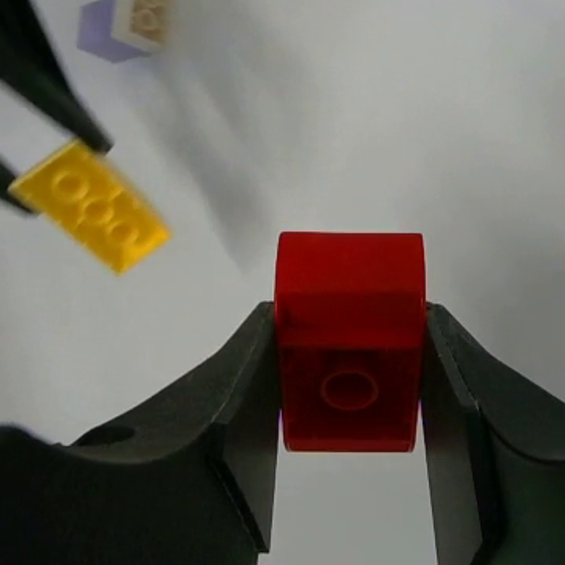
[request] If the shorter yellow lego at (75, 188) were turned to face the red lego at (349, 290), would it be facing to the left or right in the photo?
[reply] right
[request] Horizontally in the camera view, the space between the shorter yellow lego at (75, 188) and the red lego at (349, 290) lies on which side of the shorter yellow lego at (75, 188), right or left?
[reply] right
